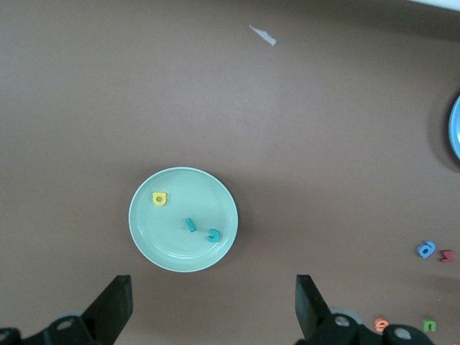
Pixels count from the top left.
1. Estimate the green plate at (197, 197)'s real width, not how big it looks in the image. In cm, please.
19.6 centimeters
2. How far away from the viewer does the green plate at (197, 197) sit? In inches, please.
20.3 inches
